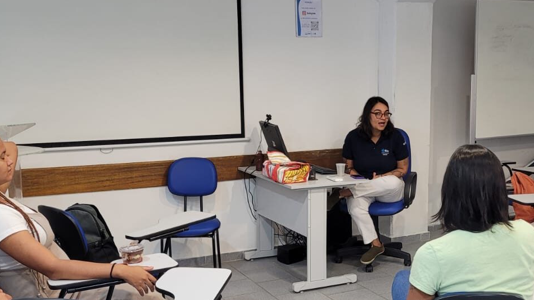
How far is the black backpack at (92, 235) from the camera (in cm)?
295.3
